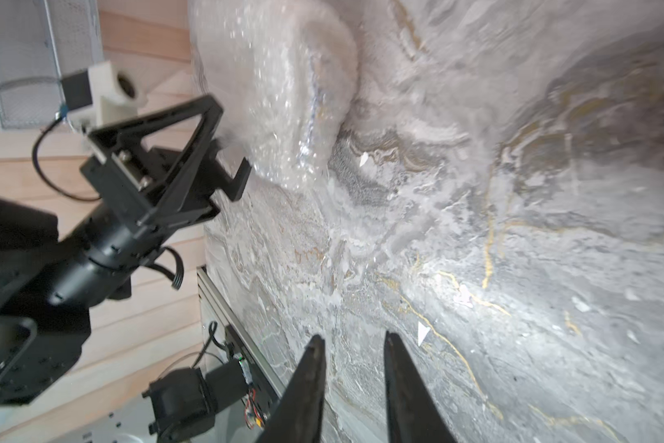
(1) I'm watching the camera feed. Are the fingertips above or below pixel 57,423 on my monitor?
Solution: above
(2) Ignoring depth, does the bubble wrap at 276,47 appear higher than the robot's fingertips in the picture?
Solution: yes
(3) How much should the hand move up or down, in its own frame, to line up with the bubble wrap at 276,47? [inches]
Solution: 3.4 up
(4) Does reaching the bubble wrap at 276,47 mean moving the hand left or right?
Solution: left
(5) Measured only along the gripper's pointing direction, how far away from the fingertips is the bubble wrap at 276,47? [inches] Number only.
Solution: 5.2
